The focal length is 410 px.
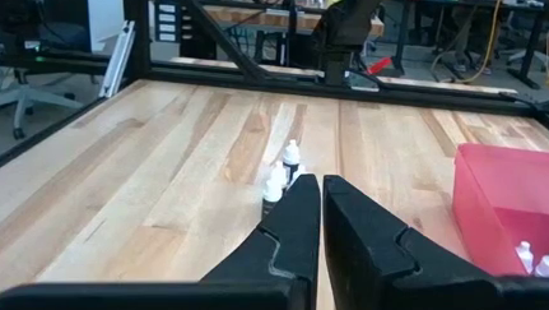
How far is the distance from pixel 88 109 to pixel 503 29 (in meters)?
4.103

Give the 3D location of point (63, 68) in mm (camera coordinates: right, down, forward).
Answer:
(-421, -173, 827)

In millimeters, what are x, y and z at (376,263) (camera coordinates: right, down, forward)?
(16, 17, 66)

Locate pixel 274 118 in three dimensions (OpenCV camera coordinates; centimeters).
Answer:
(0.0, -5.8, 64.3)

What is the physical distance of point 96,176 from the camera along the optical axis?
0.453 metres

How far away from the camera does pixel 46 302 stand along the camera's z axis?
0.116 feet

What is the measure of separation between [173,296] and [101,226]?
375 mm

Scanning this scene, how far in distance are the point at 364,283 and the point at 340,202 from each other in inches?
0.80

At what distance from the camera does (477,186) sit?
1.158 ft

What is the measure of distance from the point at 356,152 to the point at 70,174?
342 mm

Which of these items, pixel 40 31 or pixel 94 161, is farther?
pixel 40 31

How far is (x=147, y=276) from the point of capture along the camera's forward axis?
32.8cm

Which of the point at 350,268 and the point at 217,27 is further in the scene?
the point at 217,27

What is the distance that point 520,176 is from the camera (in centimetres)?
42.7

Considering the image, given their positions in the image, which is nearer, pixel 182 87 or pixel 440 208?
pixel 440 208

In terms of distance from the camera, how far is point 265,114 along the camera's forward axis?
659 millimetres

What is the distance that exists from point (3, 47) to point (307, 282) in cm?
103.7

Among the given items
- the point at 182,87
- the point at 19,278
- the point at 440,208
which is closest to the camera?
the point at 19,278

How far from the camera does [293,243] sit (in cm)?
7.0

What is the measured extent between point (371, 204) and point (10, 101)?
2.969 metres

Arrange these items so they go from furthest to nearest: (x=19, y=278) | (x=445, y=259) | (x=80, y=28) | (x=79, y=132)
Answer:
1. (x=80, y=28)
2. (x=79, y=132)
3. (x=19, y=278)
4. (x=445, y=259)

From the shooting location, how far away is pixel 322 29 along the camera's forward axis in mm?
711

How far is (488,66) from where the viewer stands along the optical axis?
3814mm
